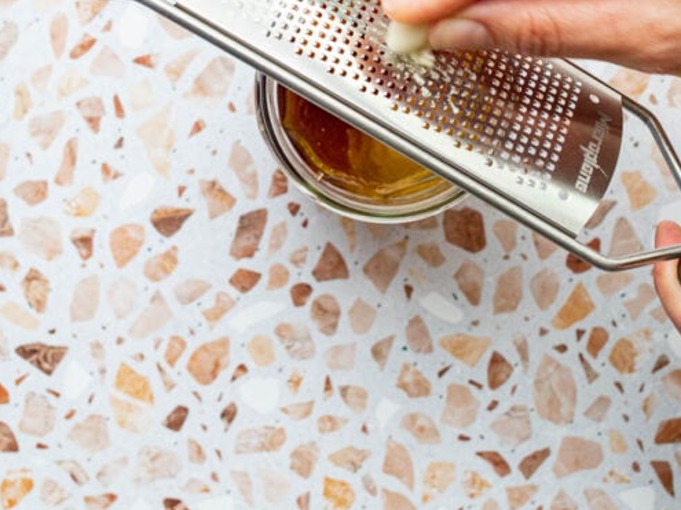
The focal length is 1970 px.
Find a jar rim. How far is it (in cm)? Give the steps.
Pixel: (333, 191)
Opposite edges: (255, 113), (432, 216)
Apparent size = sqrt((432 - 255)^2 + (216 - 113)^2) = 205 px
True size ≈ 6.3 cm
Depth = focal length * true size / apparent size = 1970 * 6.3 / 205 = 60.5 cm
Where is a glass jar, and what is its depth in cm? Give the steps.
Pixel: (346, 160)
Opposite edges: (255, 106), (435, 213)
Apparent size = sqrt((435 - 255)^2 + (213 - 106)^2) = 209 px
True size ≈ 6.5 cm
Depth = focal length * true size / apparent size = 1970 * 6.5 / 209 = 61.3 cm
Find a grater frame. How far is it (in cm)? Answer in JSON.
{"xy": [348, 103], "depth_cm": 55.9}
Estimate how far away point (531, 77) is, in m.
0.59
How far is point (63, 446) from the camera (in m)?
0.64
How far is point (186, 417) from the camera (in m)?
0.65
